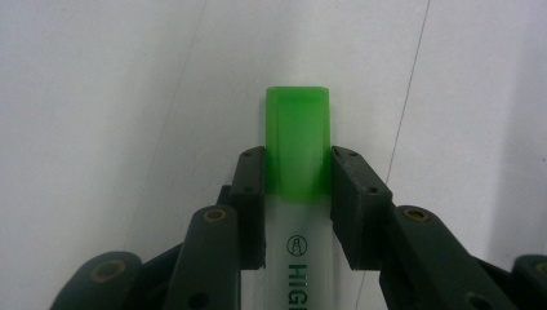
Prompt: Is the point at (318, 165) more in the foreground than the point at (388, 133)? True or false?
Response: True

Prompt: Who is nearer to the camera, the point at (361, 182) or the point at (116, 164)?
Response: The point at (361, 182)

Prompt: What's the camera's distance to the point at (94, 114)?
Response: 112 mm

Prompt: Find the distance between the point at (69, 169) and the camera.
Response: 110 mm

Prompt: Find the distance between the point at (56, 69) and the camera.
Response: 113 mm

